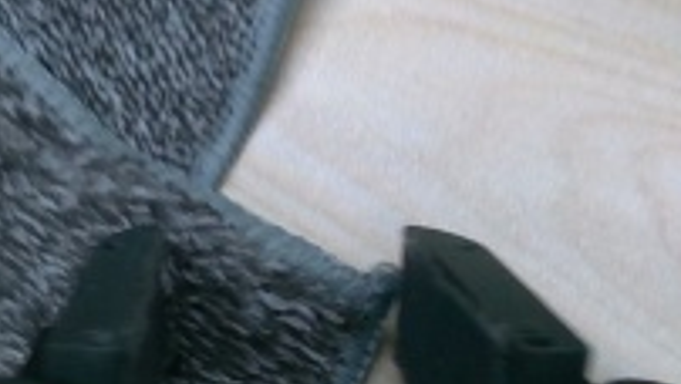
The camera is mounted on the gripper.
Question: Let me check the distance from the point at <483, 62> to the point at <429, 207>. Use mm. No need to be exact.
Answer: Roughly 30 mm.

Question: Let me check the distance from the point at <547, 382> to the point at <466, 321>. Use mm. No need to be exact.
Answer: Roughly 10 mm.

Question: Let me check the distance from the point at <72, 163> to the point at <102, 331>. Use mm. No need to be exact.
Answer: Roughly 53 mm.

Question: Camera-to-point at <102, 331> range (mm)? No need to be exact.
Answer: It's 70 mm away.

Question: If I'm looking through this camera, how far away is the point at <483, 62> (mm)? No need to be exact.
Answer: Roughly 139 mm.

